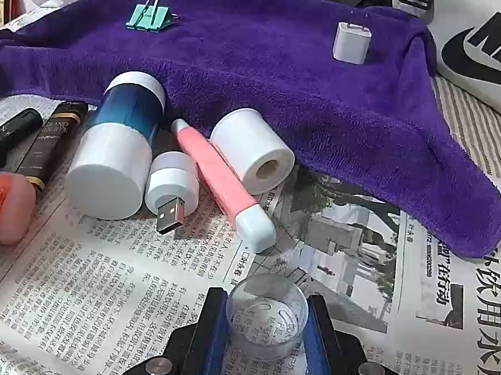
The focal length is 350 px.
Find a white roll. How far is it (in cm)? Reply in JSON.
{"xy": [250, 147], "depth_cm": 14.8}
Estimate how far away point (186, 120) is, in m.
0.18
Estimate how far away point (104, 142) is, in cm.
12.8
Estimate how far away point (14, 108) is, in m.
0.20
